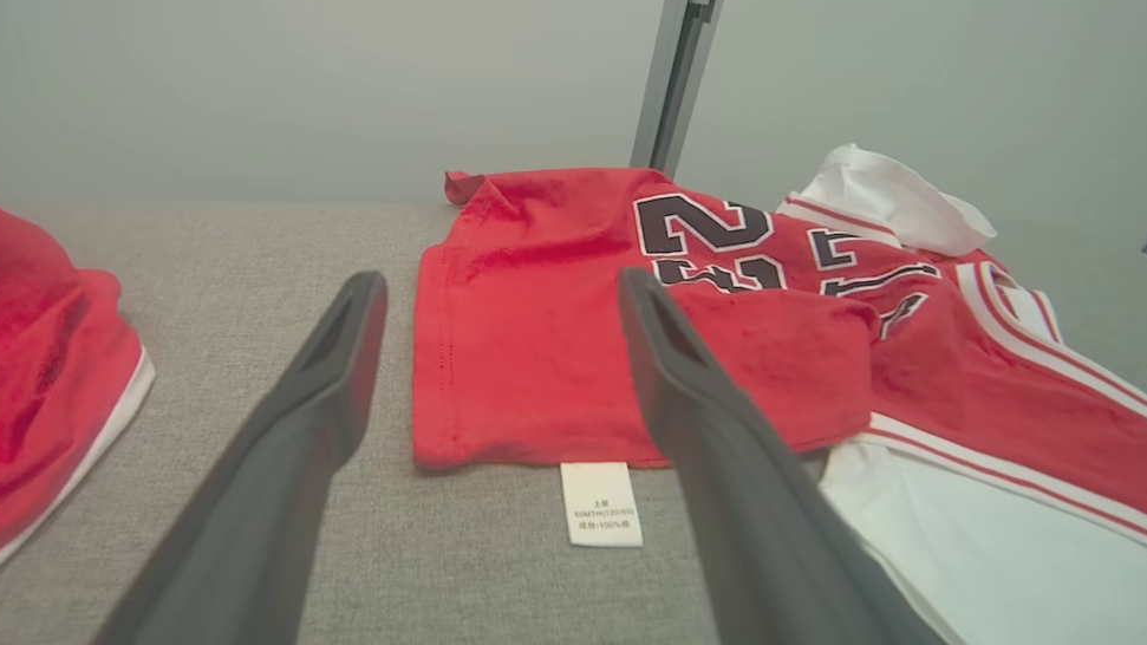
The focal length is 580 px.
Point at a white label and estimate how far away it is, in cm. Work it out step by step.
Pixel: (599, 487)
Endpoints: (596, 463), (606, 546)
Apparent span = √((606 - 596)² + (546 - 463)²) = 84 px
Real span ≈ 2.9 cm
Distance from the camera = focal length × real span / apparent span = 580 × 2.9 / 84 = 20.0 cm
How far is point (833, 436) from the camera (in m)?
0.23
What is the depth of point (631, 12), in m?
0.65
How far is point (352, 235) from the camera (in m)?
0.37
